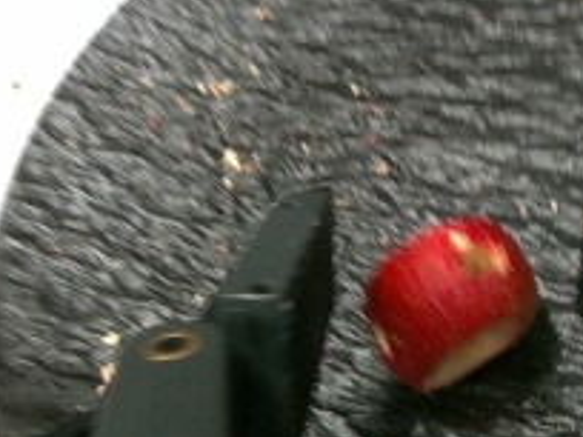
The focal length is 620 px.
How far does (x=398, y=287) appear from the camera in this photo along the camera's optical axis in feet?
0.280

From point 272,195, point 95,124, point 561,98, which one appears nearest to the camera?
point 561,98

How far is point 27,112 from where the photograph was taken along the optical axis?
8.80 inches

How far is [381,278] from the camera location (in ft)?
0.291

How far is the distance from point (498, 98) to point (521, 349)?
57mm

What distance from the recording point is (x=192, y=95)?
17.2cm

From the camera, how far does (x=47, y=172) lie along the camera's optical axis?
169 mm

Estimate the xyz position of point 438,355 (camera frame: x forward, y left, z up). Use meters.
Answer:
(0.083, -0.020, -0.019)

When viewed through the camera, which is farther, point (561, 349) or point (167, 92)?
point (167, 92)

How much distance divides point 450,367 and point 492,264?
0.60 inches

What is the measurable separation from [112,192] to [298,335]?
0.336 feet

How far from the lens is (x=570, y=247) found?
112mm

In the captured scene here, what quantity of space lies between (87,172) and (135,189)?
1.4 centimetres

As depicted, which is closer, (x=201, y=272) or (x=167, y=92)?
(x=201, y=272)

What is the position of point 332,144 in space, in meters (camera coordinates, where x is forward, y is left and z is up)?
(0.149, -0.010, 0.018)

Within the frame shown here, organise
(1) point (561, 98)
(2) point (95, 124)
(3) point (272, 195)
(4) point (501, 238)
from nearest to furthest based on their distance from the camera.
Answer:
(4) point (501, 238) < (1) point (561, 98) < (3) point (272, 195) < (2) point (95, 124)

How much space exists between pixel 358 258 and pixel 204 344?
6.9 centimetres

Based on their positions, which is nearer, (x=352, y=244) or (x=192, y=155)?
(x=352, y=244)

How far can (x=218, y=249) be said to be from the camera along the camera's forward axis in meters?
0.148

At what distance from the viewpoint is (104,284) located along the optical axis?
151 mm

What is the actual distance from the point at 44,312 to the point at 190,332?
9.1 cm

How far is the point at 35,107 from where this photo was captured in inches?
8.79

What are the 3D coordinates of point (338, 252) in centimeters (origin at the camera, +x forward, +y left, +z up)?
(13.5, -1.1, -0.7)
